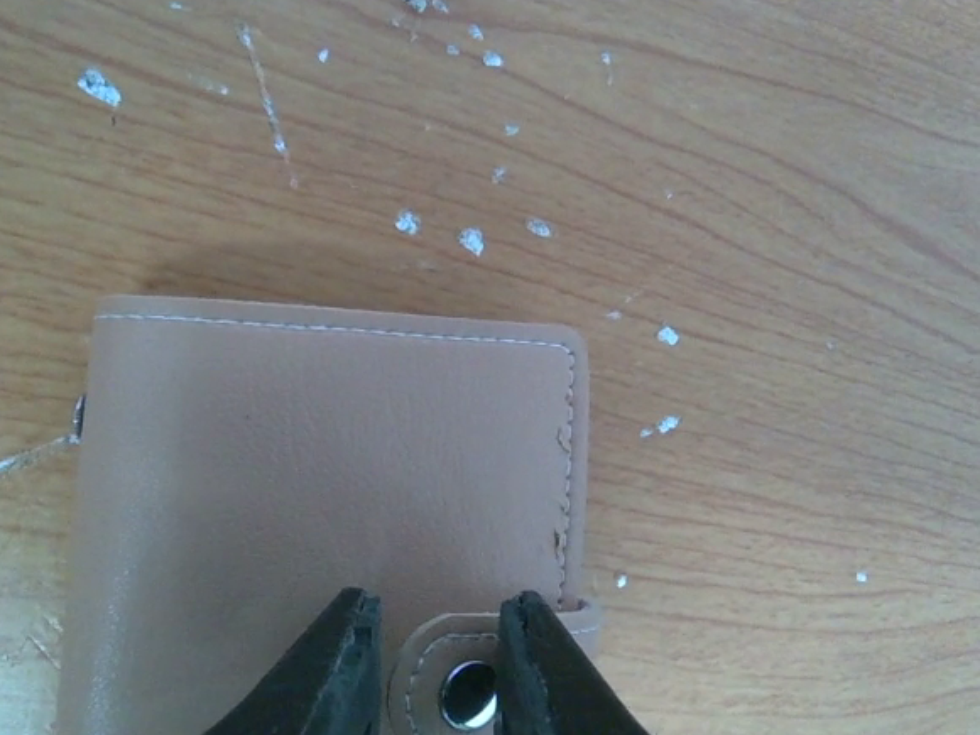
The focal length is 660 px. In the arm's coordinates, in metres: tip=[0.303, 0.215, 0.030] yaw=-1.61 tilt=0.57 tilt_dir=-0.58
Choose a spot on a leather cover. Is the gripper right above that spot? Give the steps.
Leather cover: pixel (279, 455)
Spot straight below the gripper: (449, 619)
Offset right in the image ≈ -0.023 m
Offset up in the image ≈ 0.024 m
Image right, in the arm's axes = (cos(yaw), sin(yaw)) = (cos(-1.61), sin(-1.61)) = (-0.039, -0.999)
Image up, in the arm's axes = (-sin(yaw), cos(yaw)) = (0.999, -0.039)
Move = offset right · image right + offset up · image up = -0.023 · (-0.039, -0.999) + 0.024 · (0.999, -0.039) = (0.025, 0.022) m
Goal = tip + move = (0.303, 0.215) + (0.025, 0.022) = (0.328, 0.237) m
Distance to move = √(0.025² + 0.022²) = 0.033 m
Lined up (within 0.02 m)? 0.033 ≥ 0.02, so no
